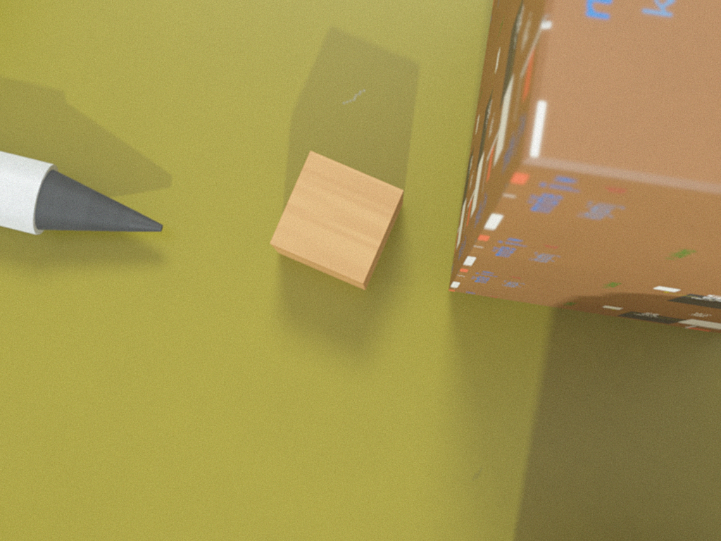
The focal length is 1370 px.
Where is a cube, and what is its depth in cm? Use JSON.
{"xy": [337, 220], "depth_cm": 31.6}
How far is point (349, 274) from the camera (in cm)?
31.5
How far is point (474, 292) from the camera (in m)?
0.331
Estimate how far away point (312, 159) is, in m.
0.318
